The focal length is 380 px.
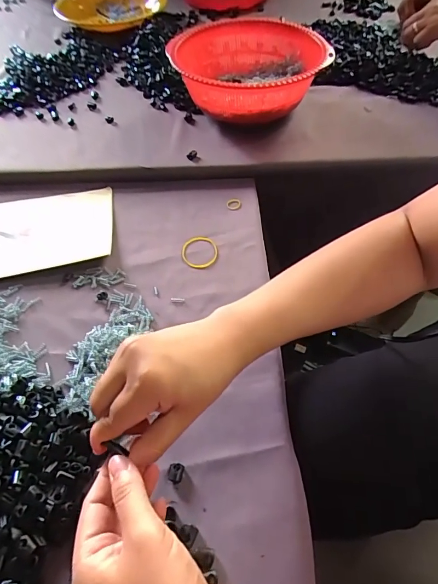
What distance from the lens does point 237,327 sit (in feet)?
0.969

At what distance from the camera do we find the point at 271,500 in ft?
1.040

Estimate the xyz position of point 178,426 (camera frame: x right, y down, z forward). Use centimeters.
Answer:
(-2.8, 9.3, 26.5)

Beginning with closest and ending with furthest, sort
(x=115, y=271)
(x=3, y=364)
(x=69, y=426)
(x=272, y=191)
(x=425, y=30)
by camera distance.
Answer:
(x=69, y=426), (x=3, y=364), (x=115, y=271), (x=272, y=191), (x=425, y=30)

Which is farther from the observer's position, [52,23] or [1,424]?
[52,23]

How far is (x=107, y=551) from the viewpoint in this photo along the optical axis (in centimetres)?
22.3

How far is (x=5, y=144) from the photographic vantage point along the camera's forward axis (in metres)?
0.594

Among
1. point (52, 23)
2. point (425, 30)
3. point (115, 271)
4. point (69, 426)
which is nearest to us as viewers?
point (69, 426)

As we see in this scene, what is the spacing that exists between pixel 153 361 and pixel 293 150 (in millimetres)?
428

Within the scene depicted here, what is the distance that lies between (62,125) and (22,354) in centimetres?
40.3

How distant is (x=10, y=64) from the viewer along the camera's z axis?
2.403 ft

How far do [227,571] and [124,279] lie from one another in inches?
11.87

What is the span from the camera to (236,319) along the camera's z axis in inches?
11.93

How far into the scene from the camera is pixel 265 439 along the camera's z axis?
0.344 m

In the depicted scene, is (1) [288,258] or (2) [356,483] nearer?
(2) [356,483]

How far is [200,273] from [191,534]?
0.266 meters

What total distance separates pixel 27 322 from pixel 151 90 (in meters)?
0.469

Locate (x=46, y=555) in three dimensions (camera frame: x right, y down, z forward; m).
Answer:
(-0.129, 0.197, 0.288)

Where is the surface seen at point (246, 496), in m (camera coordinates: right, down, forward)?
(0.023, 0.169, 0.319)

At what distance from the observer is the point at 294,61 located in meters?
0.649

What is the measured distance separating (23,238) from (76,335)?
0.174 meters

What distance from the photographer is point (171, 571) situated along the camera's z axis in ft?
0.666

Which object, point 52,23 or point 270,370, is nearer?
point 270,370
